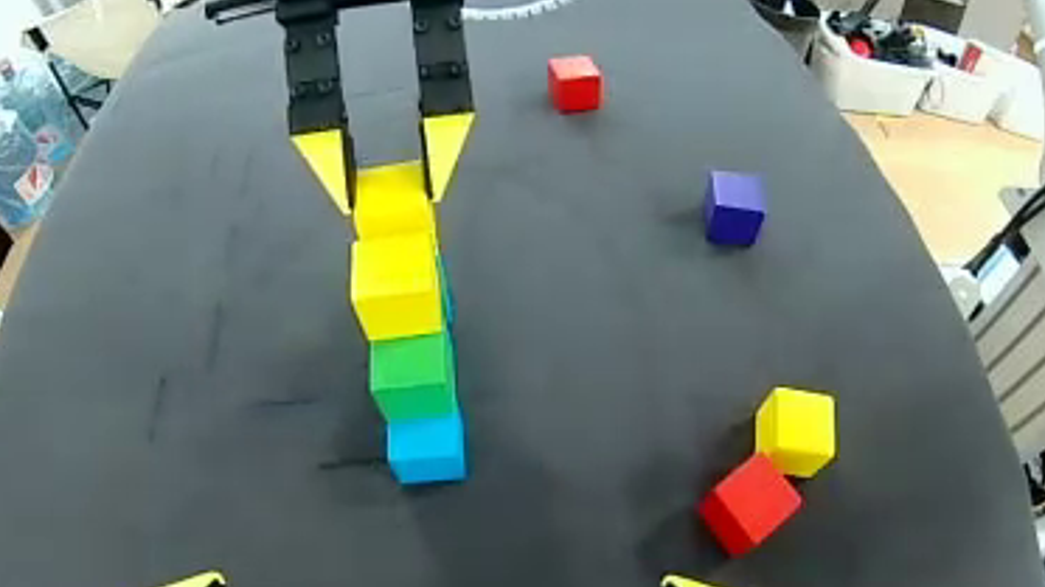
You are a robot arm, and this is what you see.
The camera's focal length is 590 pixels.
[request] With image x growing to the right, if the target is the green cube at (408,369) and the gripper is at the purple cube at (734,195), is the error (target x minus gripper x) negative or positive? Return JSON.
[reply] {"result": "negative"}
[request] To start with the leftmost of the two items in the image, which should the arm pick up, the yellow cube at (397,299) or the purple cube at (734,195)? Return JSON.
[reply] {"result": "the yellow cube"}
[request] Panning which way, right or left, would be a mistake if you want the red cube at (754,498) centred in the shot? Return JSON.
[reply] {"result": "left"}
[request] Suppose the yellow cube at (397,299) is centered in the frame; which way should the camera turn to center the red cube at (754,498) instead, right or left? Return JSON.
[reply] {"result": "right"}
